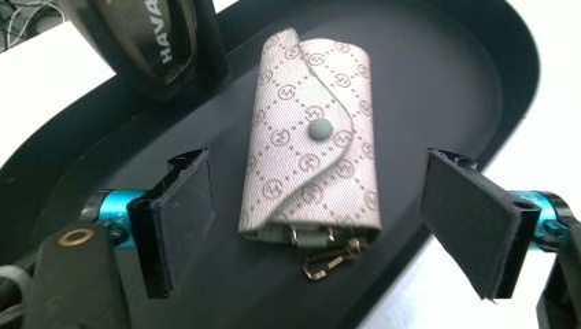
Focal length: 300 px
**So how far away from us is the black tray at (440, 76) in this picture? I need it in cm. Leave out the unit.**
18.4

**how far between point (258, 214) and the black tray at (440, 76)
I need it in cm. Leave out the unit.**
14.5

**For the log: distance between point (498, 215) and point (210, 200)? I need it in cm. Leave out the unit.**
8.4

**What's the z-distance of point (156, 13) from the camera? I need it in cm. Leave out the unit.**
10.9

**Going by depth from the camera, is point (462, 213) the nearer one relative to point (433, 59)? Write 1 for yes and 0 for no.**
1

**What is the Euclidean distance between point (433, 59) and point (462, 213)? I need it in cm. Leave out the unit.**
14.0

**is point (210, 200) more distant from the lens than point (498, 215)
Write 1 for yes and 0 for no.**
1

